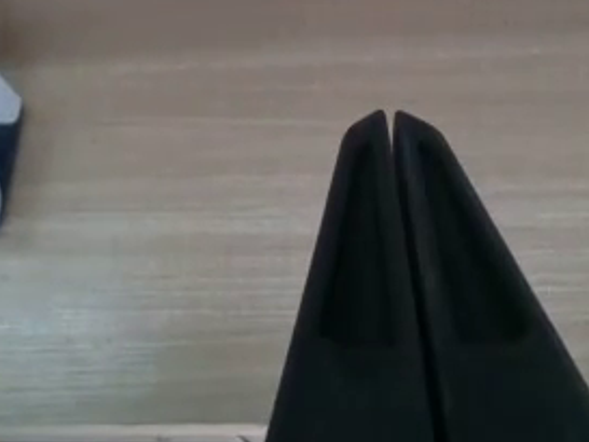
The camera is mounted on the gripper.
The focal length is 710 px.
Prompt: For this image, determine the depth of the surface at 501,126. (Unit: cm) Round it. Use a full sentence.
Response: The distance from the camera to the surface at 501,126 is 47 centimetres.

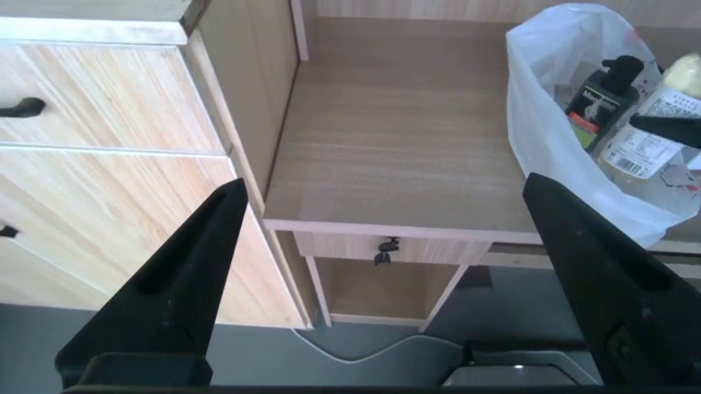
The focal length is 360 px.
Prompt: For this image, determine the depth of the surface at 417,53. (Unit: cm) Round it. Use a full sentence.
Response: The distance from the camera to the surface at 417,53 is 64 centimetres.

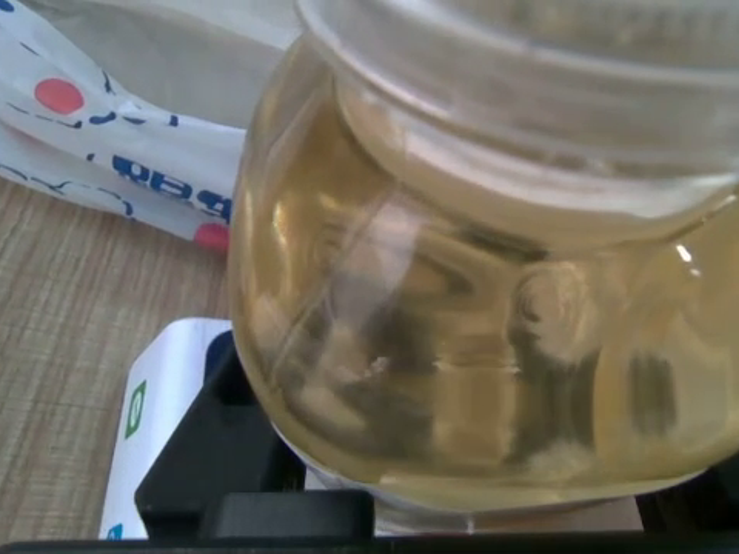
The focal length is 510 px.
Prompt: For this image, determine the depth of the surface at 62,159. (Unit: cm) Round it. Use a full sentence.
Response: The distance from the camera to the surface at 62,159 is 20 centimetres.

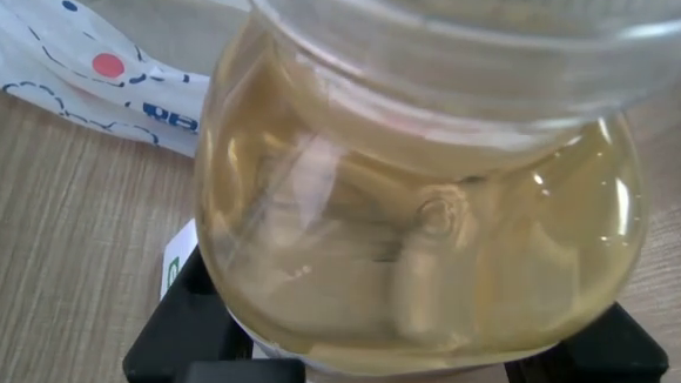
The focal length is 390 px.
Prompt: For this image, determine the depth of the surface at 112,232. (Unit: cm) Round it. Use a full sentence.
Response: The distance from the camera to the surface at 112,232 is 20 centimetres.

